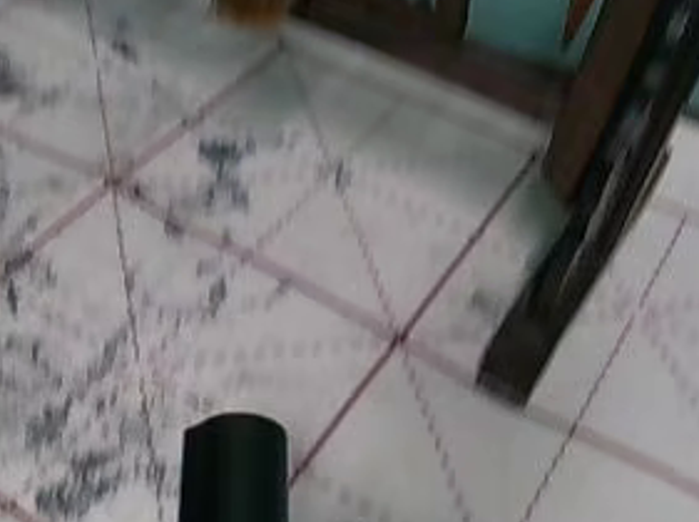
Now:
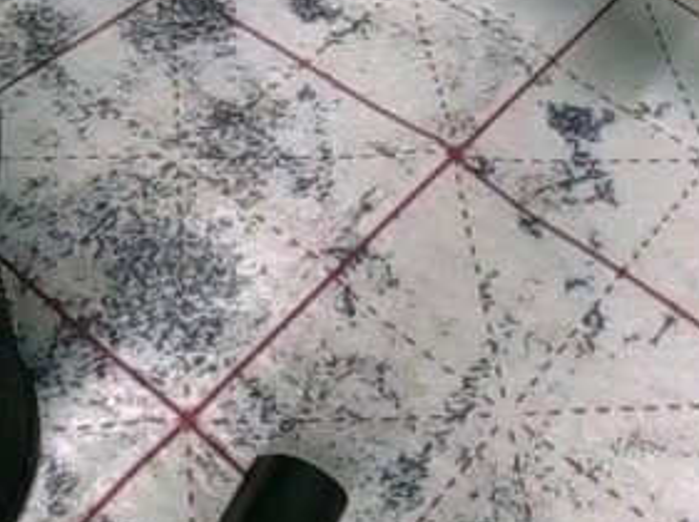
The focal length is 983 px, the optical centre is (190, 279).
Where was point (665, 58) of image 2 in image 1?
[302, 102]
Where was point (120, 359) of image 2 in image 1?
out of view
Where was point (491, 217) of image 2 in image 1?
[141, 226]
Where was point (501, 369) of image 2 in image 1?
[137, 335]
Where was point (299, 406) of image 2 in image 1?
out of view
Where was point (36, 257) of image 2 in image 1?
out of view
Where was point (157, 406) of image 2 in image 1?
out of view
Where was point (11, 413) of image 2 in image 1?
out of view
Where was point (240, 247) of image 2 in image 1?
out of view
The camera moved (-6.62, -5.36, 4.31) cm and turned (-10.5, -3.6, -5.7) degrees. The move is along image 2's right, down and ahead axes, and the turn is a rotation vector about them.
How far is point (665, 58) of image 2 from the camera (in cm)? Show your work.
Match in image 1: (302, 102)
Lens distortion: small
With the camera's turn undone = (302, 102) rotated by (10.5, 3.6, 5.7) degrees = (400, -79)
Disparity in x = 400 - 665 = -265 px
Pixels from centre = 400 - 190 = 210 px
Depth = (focal length * move right - pixels from centre * move ahead) / disparity = (983 * (-6.62) - 210 * 4.31) / (-265) = (-6507.46 - 905.1) / (-265) = -7412.56 / (-265) = 28.0 cm
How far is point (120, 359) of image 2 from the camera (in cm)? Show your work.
Match in image 1: out of view, so can't triangulate
Estimated depth: about 21.7 cm
